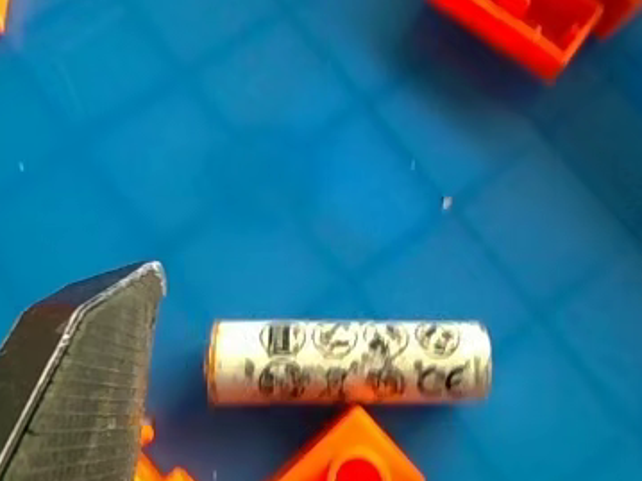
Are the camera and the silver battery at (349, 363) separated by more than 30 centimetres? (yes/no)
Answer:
No.
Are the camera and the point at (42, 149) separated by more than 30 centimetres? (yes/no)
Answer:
No.
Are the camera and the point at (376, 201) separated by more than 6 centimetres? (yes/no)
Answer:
Yes.
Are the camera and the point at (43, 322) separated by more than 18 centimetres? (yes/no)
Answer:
No.
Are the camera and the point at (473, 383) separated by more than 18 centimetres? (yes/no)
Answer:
No.
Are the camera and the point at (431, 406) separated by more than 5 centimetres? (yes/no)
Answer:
Yes.
